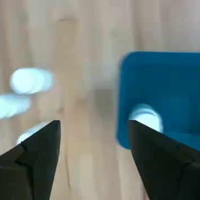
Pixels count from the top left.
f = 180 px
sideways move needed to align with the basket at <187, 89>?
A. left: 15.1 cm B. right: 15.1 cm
B
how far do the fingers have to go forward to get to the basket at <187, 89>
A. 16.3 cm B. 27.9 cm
A
